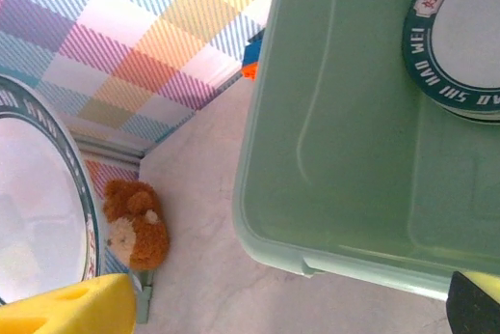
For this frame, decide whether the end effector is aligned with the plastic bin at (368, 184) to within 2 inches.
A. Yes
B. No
B

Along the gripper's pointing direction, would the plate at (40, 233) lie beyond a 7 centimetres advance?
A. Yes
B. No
A

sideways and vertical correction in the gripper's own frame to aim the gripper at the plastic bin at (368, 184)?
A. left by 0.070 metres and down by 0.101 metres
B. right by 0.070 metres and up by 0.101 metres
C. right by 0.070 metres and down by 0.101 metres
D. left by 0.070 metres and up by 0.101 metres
C

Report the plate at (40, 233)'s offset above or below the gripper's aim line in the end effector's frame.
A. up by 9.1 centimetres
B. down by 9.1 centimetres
B

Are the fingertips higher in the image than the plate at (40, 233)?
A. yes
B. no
B

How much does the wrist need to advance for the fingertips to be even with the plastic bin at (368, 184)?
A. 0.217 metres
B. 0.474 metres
A

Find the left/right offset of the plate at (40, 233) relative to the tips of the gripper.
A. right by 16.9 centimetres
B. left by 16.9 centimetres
B

